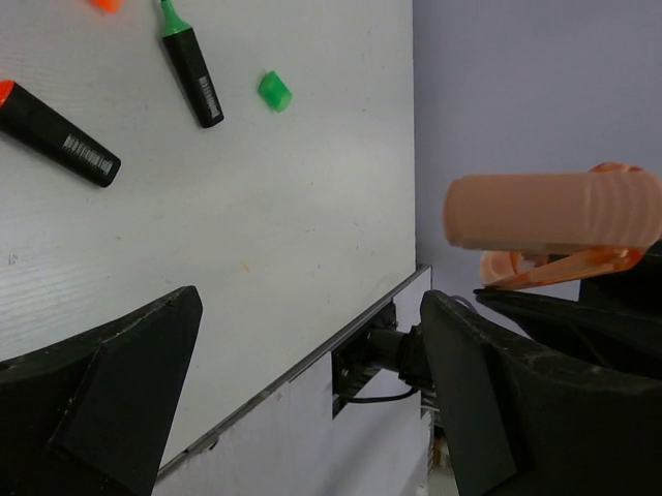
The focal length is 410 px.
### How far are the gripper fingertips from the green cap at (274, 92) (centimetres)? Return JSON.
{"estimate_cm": 30.9}

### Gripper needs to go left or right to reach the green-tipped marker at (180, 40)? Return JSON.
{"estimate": "left"}

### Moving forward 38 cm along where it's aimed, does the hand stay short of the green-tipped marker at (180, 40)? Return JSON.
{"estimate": false}

